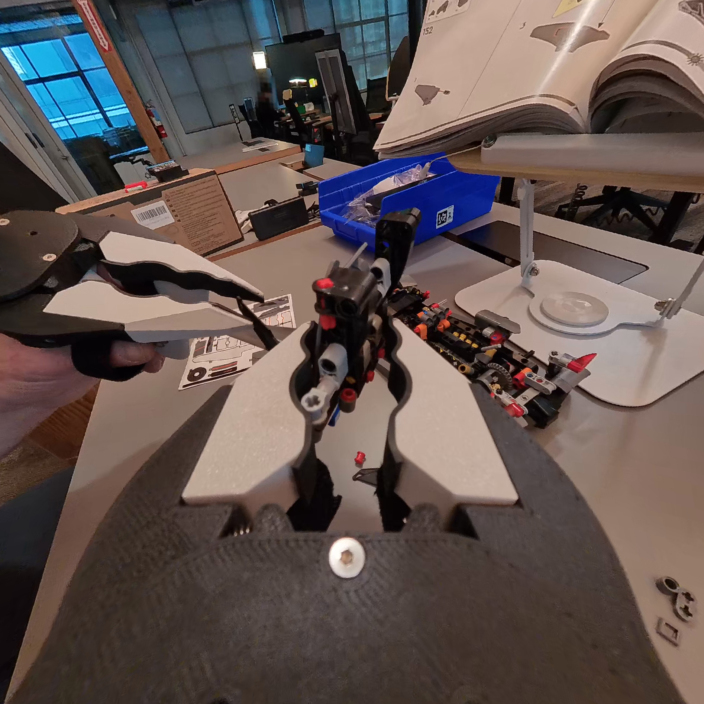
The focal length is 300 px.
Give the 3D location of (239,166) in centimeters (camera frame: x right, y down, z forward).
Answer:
(-59.0, -97.6, 156.4)

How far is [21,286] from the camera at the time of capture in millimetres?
151

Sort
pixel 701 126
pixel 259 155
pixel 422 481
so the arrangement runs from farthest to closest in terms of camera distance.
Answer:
pixel 259 155, pixel 701 126, pixel 422 481

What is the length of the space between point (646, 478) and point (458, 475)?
239 millimetres

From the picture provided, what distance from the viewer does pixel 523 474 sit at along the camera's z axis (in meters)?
0.068

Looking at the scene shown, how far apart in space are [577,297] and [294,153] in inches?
68.33

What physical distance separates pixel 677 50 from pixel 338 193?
0.533 m

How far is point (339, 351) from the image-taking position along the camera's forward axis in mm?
103

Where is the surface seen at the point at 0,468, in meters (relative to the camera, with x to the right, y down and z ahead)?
(-1.500, 0.496, 1.279)

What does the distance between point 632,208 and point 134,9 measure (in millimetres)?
7577

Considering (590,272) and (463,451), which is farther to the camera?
(590,272)

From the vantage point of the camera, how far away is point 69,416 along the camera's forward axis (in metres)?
0.603

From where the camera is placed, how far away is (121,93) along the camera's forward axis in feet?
11.432

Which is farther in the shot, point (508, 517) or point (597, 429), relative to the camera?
point (597, 429)

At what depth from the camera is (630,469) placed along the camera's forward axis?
0.215 meters

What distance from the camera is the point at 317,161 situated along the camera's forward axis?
50.95 inches

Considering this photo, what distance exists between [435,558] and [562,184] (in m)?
3.359

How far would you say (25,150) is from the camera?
3.411 meters

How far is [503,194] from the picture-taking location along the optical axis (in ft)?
6.917

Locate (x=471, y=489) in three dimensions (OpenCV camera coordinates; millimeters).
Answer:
(26, 29, 64)

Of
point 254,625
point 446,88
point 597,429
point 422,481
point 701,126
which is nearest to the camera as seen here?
point 254,625

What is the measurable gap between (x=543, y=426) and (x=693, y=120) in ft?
0.676

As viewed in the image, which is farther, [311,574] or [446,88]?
[446,88]
